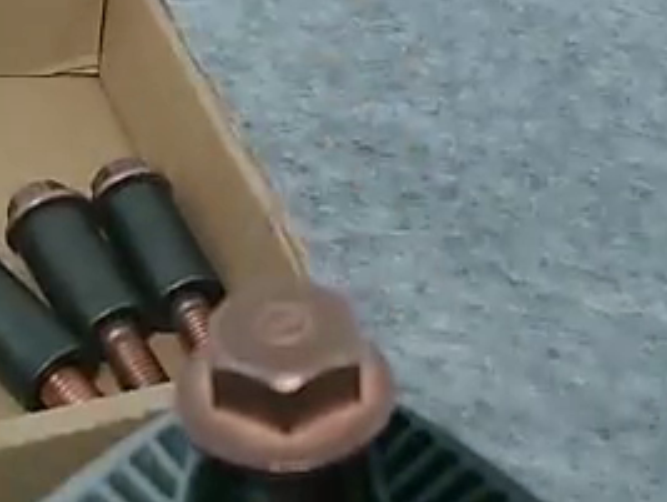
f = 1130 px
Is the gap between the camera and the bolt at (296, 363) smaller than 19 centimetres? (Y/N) Y
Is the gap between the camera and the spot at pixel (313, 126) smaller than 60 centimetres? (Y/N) Y
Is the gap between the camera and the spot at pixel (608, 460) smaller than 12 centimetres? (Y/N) N
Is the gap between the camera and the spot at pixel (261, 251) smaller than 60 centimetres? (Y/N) Y
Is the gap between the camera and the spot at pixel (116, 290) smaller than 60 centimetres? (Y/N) Y
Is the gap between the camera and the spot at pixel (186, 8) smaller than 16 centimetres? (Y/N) N
